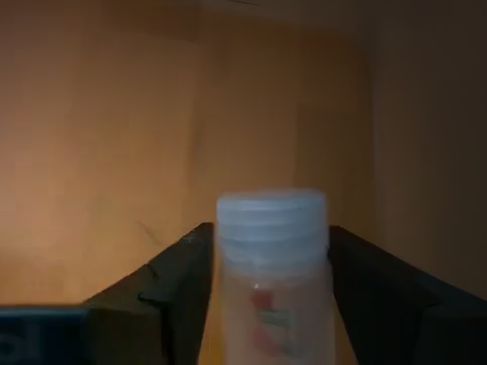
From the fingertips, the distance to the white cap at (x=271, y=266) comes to two centimetres.
